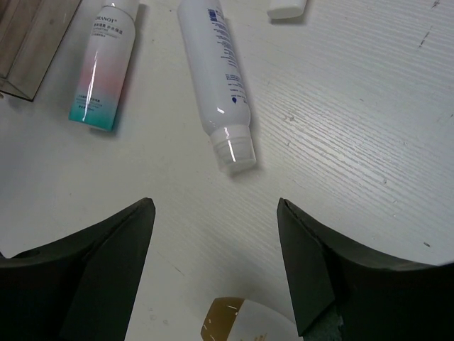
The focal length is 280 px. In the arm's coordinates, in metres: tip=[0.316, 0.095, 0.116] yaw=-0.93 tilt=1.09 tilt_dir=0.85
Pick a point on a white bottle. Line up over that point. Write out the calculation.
White bottle: pixel (224, 111)
Going straight down, the gripper lands at: (263, 211)
Offset right in the picture ≈ -0.021 m
Offset up in the picture ≈ 0.078 m
Picture right, in the arm's axes = (cos(yaw), sin(yaw)) = (cos(-0.93), sin(-0.93)) = (0.598, -0.802)
Picture up, in the arm's axes = (-sin(yaw), cos(yaw)) = (0.802, 0.598)
Move = offset right × picture right + offset up × picture up = -0.021 × (0.598, -0.802) + 0.078 × (0.802, 0.598) = (0.050, 0.063) m
New position = tip + move = (0.316, 0.095) + (0.050, 0.063) = (0.366, 0.158) m
Length of the move = √(0.050² + 0.063²) = 0.080 m
Lined up before the move (within 0.02 m)? 0.080 ≥ 0.02, so no
